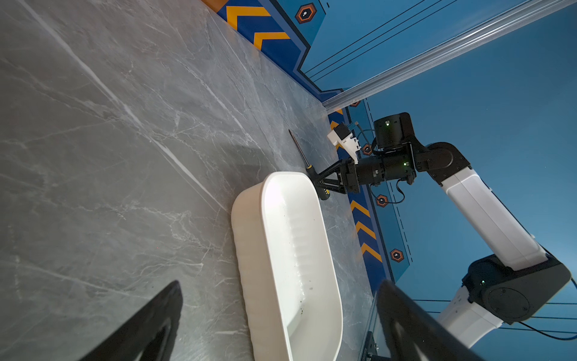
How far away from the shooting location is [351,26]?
50.5 cm

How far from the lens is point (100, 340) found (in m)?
0.14

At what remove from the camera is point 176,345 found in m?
0.18

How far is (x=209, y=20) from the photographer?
32.6 cm

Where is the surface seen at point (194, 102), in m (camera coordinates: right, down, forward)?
(-0.113, -0.090, 0.262)

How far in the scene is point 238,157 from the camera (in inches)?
12.06

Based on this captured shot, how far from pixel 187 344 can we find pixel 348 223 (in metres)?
0.61

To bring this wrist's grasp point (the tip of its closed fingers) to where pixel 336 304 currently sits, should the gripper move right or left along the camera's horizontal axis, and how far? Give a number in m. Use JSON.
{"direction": "right", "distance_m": 0.090}

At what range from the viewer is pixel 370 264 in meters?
0.81

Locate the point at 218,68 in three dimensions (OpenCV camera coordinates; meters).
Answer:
(-0.101, -0.159, 0.318)

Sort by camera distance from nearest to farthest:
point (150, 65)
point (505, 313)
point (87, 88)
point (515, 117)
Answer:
point (87, 88) < point (150, 65) < point (505, 313) < point (515, 117)

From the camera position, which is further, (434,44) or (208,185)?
(434,44)

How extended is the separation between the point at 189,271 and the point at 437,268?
2.754ft

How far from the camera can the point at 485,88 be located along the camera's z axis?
2.132 feet

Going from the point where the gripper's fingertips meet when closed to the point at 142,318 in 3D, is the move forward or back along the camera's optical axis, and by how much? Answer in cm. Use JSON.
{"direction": "back", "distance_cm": 2.5}

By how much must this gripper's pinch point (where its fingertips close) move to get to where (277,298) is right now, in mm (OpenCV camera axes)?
(-4, 65, 113)

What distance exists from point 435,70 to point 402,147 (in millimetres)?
503

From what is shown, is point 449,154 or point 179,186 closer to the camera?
point 179,186

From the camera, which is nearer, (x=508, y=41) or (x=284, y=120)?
(x=284, y=120)

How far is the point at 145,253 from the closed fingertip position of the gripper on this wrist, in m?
0.14

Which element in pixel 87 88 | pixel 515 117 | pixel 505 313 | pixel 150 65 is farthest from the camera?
pixel 515 117

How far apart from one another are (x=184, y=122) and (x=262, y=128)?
0.17 metres

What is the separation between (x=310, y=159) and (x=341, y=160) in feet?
0.31

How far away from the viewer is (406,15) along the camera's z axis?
521 mm

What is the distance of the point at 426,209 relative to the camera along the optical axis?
72.5 centimetres

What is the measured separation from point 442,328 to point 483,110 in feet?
2.86

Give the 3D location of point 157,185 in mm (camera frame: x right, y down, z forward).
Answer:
(-122, 8, 198)
